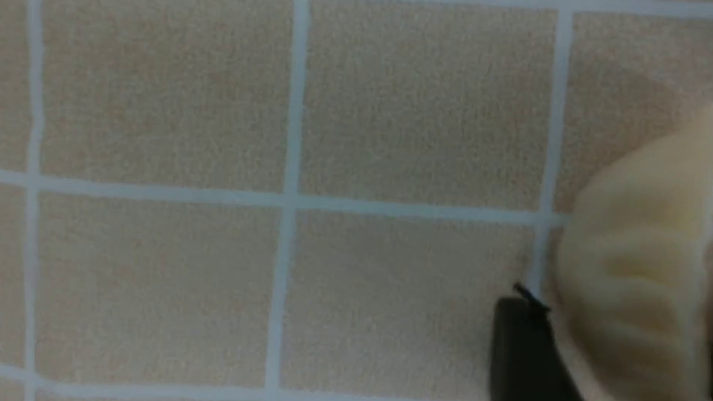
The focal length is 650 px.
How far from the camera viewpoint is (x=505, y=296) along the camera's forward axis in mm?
124

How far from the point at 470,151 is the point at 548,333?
36mm

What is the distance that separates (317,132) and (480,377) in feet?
0.186

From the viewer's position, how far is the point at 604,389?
11.9 cm

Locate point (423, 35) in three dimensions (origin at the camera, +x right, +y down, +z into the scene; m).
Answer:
(0.012, -0.030, 0.119)

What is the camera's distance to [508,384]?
0.293ft

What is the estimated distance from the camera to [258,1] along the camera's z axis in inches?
4.79

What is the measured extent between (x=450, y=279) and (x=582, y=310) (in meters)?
0.024

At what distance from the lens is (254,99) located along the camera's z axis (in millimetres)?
124

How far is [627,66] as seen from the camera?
0.381ft

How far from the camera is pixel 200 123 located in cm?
12.5

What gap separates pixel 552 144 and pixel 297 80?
49mm

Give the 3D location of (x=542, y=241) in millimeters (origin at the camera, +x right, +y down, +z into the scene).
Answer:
(35, 8, 122)

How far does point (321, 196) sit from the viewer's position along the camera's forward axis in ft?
0.410

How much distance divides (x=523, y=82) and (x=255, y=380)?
7.7 cm

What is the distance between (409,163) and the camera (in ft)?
0.402

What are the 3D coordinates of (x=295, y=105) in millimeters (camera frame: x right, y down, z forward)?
(-11, -18, 123)

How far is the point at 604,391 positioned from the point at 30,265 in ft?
0.371
